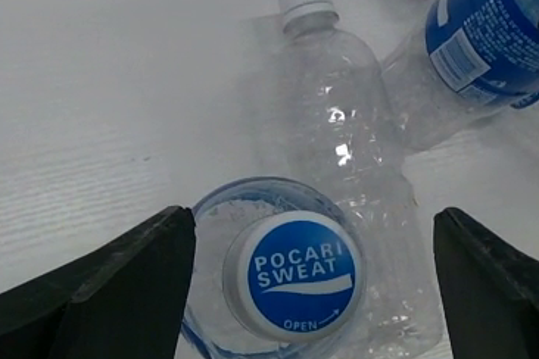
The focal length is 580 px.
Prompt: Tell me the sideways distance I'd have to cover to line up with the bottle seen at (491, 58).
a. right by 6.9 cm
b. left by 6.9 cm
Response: a.

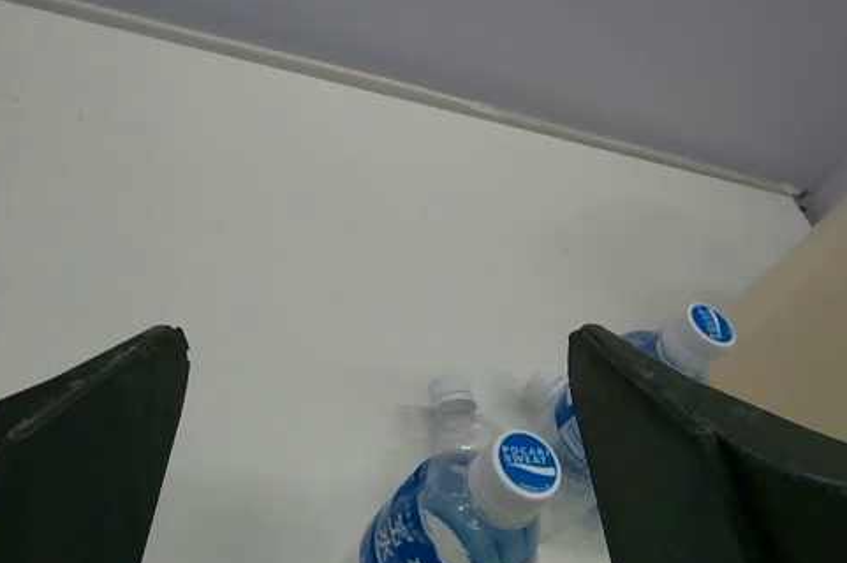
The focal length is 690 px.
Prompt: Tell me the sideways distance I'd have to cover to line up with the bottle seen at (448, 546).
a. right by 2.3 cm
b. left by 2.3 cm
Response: a.

